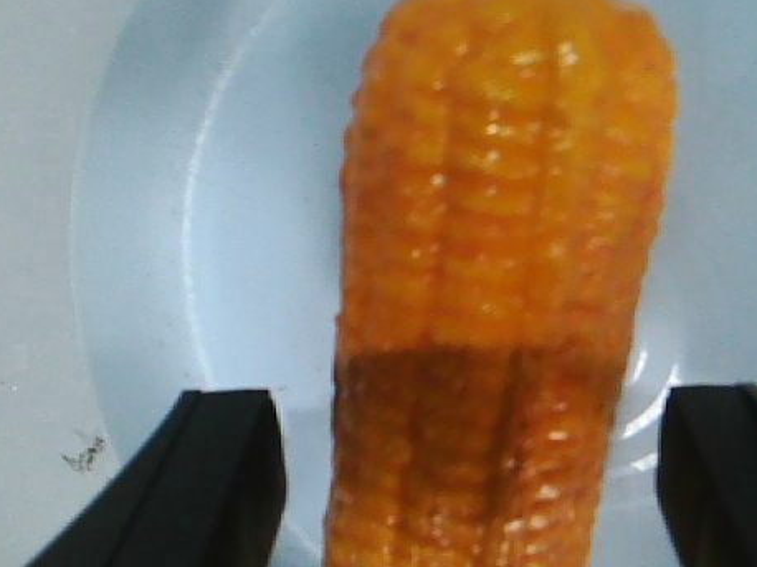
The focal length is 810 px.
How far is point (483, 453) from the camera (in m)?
0.112
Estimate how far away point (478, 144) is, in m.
0.100
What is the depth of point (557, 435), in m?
0.112
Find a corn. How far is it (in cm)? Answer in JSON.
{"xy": [509, 134], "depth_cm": 9.9}
